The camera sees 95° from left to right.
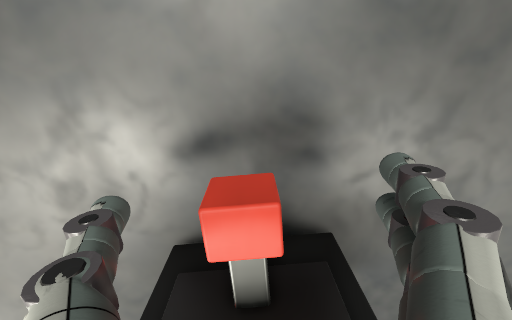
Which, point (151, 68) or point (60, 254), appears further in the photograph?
point (60, 254)

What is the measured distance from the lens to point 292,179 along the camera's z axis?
0.577ft

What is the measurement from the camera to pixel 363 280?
210 mm

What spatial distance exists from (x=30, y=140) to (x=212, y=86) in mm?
131

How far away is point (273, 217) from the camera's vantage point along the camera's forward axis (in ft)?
0.333

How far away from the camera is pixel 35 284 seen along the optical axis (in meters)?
0.068

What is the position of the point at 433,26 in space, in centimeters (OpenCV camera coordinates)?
(10.8, -8.1, 14.4)

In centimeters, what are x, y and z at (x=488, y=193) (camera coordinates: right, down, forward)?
(18.1, 2.6, 18.3)

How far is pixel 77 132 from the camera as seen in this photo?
0.528 feet

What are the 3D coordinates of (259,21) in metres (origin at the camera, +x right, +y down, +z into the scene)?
(0.002, -0.083, 0.141)

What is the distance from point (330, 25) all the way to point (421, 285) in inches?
5.61

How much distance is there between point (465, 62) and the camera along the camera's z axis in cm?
15.1

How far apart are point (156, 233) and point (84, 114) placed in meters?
0.101

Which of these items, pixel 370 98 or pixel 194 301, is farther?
pixel 370 98

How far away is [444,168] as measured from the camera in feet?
0.576

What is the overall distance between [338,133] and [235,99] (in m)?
0.075

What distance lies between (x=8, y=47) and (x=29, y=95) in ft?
0.093

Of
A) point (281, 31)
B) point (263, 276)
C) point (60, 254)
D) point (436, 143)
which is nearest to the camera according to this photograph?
point (263, 276)

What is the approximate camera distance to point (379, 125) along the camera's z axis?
0.164 m

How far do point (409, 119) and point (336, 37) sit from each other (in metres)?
0.076

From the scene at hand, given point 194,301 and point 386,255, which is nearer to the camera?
point 194,301

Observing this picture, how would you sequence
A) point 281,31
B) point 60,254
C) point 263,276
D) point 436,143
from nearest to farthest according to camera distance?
point 263,276 < point 281,31 < point 436,143 < point 60,254

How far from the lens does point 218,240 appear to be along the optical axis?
105 millimetres
